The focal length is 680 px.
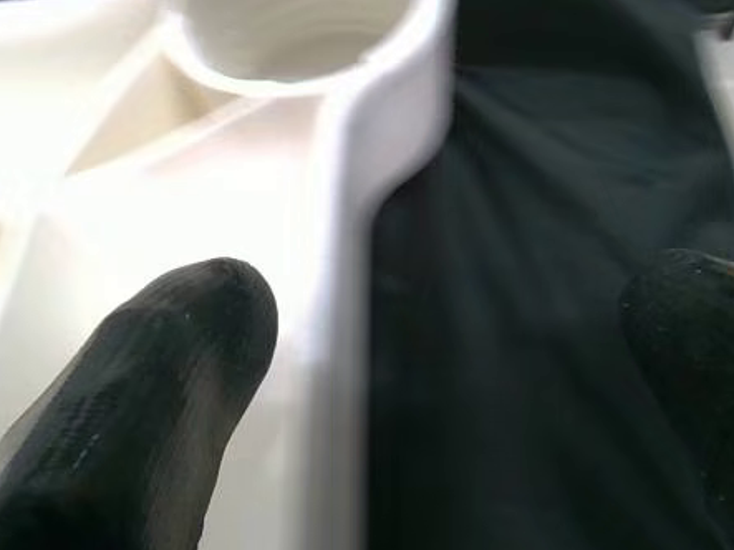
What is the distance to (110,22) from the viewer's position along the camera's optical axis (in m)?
0.142

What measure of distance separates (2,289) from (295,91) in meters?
0.063

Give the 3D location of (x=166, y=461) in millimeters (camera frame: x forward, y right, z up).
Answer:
(65, -19, -18)

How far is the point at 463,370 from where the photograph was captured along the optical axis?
0.118 m

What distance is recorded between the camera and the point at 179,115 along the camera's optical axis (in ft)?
0.449

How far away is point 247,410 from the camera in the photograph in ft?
0.340

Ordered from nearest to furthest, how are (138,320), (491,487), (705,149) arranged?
(138,320)
(491,487)
(705,149)

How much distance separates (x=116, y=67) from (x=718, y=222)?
0.126 metres

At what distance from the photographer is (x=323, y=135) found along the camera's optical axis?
4.87 inches

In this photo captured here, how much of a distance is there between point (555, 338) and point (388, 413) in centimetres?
3.2

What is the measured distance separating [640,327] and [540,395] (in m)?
0.021

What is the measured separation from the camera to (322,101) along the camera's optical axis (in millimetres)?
127

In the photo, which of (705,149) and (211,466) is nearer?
(211,466)

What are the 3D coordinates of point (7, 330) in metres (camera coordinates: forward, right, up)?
(0.115, -0.060, -0.009)

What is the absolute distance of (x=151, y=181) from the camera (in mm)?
128

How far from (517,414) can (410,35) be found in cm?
7.6

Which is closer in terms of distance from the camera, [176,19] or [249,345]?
[249,345]

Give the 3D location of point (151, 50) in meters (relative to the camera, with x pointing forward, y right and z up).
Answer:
(0.135, -0.043, 0.045)

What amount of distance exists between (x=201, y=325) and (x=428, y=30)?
8.5 cm

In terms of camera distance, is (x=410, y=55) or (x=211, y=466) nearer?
(x=211, y=466)

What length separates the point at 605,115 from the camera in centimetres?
14.6

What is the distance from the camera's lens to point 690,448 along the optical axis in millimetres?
86

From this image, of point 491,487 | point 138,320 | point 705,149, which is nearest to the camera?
point 138,320
